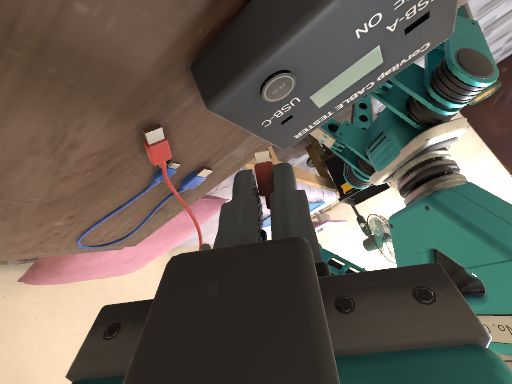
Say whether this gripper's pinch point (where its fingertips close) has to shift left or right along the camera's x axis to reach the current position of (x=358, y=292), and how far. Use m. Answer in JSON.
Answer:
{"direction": "right", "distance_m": 0.018}

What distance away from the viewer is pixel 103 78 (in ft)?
0.454

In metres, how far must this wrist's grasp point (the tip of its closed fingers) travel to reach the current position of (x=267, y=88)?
0.054

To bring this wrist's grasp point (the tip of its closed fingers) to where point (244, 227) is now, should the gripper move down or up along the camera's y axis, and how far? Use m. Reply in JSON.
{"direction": "down", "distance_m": 0.018}

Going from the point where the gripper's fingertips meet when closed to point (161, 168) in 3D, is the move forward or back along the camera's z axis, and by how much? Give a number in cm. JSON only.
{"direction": "forward", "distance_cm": 7.1}

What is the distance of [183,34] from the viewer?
0.134m

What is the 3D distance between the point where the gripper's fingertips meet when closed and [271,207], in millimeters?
40

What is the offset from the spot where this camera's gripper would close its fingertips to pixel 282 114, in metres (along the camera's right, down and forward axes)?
(0.010, -0.045, 0.010)

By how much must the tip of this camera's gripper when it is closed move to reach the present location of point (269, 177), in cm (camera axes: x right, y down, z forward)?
(0.1, -0.5, -0.1)

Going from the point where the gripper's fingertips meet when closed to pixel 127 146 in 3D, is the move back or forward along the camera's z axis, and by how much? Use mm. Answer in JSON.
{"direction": "forward", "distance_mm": 33}

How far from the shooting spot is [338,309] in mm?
63

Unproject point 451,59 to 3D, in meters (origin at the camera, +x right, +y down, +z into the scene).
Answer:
(0.305, -0.207, 0.420)

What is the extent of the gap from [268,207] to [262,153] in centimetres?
3.2

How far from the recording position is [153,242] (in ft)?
2.706

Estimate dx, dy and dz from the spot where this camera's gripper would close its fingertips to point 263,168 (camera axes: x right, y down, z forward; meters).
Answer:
(-0.002, -0.011, -0.001)

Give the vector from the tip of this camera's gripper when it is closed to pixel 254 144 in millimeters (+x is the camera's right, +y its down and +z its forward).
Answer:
(-8, -42, 100)

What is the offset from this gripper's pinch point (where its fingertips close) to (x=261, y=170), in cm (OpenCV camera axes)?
(-0.3, -0.9, -0.1)

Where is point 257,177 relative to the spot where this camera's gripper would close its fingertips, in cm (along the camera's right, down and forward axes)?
(-0.6, -0.5, 0.0)
